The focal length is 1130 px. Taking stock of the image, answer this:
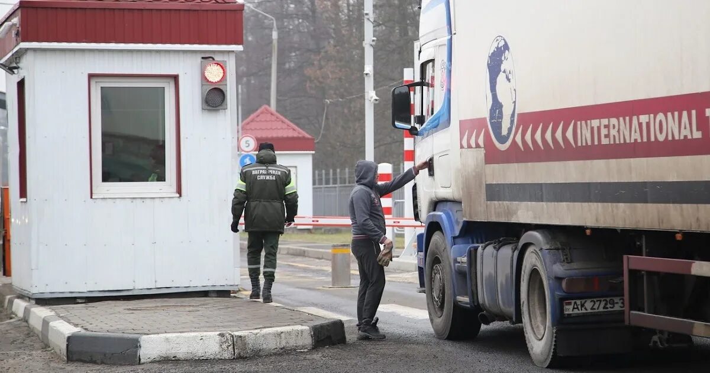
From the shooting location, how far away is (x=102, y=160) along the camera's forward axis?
37.9 ft

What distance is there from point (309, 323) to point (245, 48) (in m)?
50.6

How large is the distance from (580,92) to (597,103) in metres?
0.24

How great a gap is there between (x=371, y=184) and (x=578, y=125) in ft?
10.7

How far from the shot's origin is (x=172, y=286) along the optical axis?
1162 centimetres

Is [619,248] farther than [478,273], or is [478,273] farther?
[478,273]

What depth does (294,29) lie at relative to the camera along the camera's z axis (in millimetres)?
51969

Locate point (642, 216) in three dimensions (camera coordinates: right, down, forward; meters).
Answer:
(1.67, 0.17, 6.53)

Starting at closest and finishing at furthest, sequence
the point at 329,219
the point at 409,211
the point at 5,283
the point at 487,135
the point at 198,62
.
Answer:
the point at 487,135 → the point at 198,62 → the point at 5,283 → the point at 409,211 → the point at 329,219

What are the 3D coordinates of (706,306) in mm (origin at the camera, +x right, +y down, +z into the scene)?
(2032, 697, 6512)

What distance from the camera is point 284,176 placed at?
1267 centimetres

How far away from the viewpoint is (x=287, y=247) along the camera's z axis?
26.7 meters

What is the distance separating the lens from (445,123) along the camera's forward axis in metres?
9.91

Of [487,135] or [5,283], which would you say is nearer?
[487,135]

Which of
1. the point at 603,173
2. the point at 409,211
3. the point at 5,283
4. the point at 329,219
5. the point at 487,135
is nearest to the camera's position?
the point at 603,173

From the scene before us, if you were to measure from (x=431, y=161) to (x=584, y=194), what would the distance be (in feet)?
11.0

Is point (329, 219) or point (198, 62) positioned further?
point (329, 219)

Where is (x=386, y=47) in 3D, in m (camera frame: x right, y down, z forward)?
(1.12, -5.02, 40.72)

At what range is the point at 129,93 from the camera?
11.6 meters

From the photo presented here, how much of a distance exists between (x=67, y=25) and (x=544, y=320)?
6009 millimetres

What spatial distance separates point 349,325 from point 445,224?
177cm

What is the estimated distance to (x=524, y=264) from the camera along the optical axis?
26.5 feet

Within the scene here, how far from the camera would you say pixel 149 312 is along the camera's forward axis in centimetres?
1013
